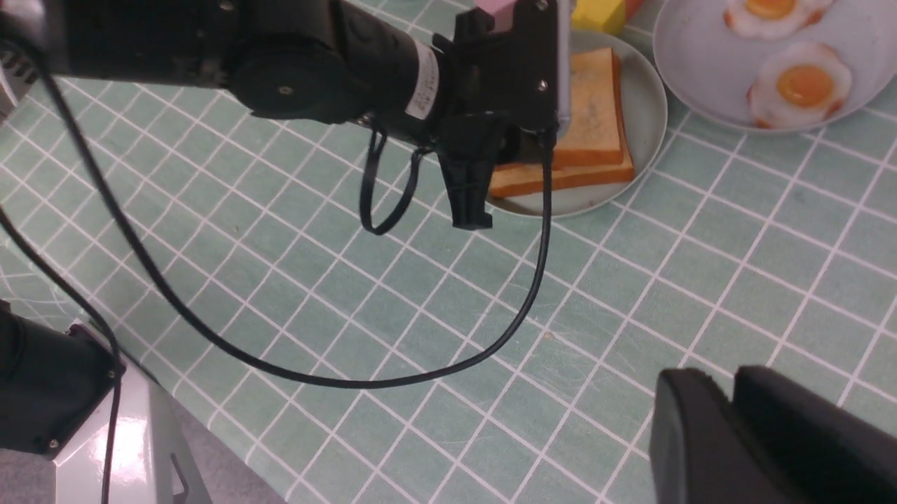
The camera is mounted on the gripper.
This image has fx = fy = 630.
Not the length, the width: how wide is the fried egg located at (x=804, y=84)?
8cm
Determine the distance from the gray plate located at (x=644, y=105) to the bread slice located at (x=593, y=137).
8cm
